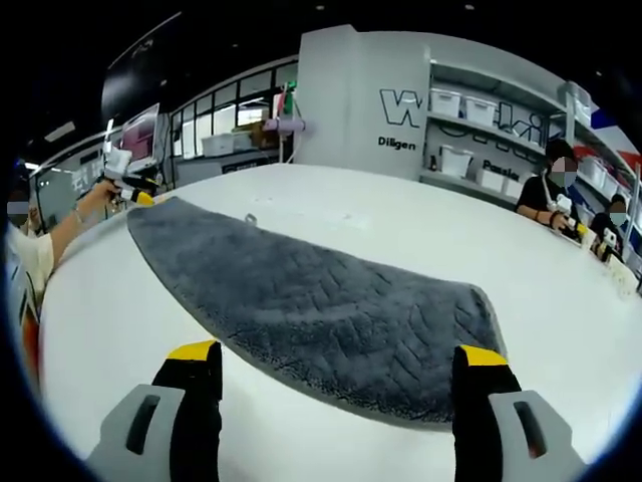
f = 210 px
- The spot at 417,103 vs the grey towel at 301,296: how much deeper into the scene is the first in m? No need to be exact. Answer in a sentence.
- The spot at 417,103 is more remote from the camera than the grey towel at 301,296 by 1.70 m.
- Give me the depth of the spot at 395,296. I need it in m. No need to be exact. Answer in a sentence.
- The range from the camera to the spot at 395,296 is 0.19 m.
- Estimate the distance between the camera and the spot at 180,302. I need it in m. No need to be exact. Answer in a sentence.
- In camera coordinates, the spot at 180,302 has a depth of 0.17 m.
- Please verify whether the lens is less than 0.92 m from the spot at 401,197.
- yes
